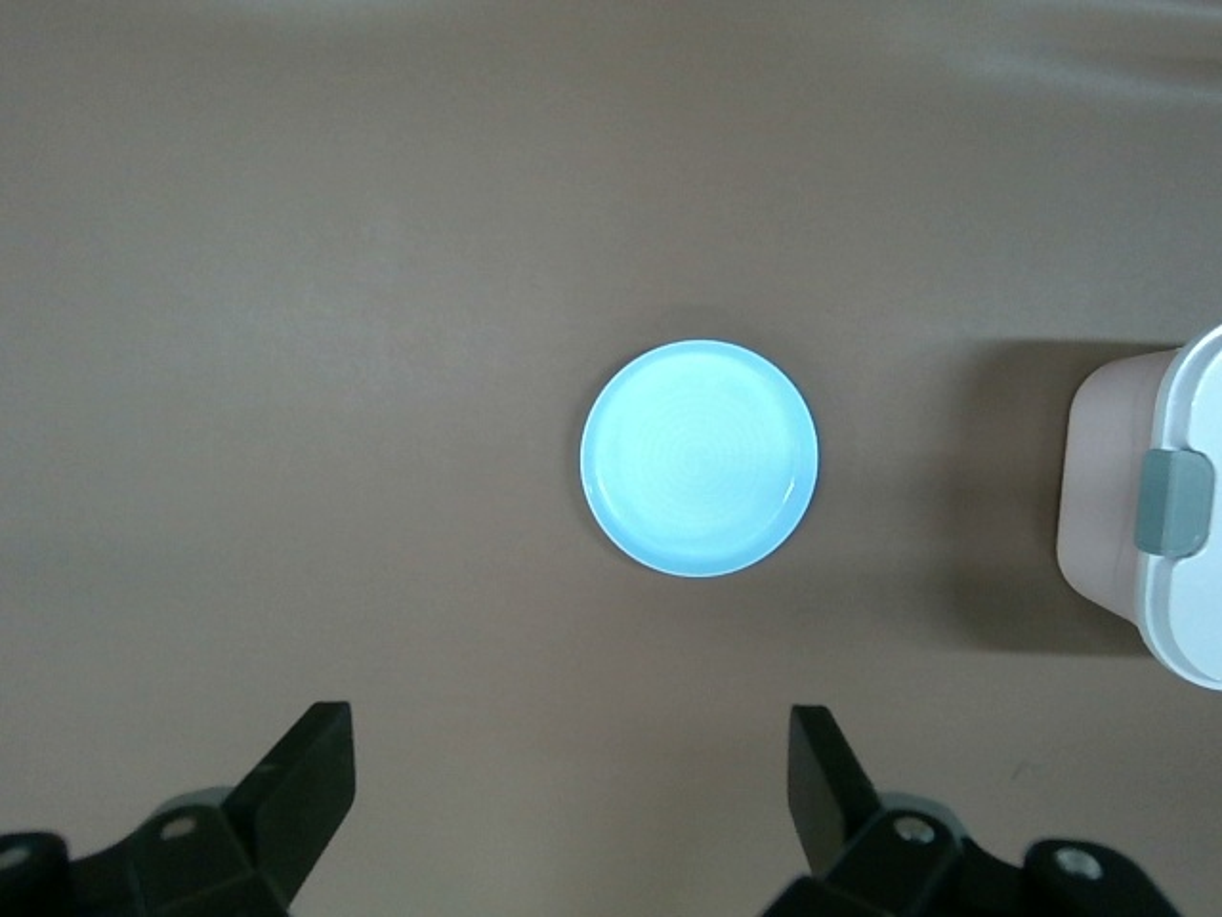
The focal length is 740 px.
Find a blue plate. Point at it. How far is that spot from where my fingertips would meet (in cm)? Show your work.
Where the fingertips would meet: at (570, 746), depth ≈ 16.4 cm
Blue plate: at (701, 461), depth ≈ 59.3 cm
Ahead = object depth - fingertip depth = 59.3 - 16.4 = 42.9 cm
Right of the fingertips ≈ 7.8 cm
Down from the fingertips ≈ -6.7 cm
Distance = √(ahead² + right² + down²) = √(42.9² + 7.8² + (-6.7)²) = 44.1 cm
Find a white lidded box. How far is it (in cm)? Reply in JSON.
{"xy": [1165, 518], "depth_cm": 44.8}
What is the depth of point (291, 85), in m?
0.569
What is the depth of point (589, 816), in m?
0.626
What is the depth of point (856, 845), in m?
0.106
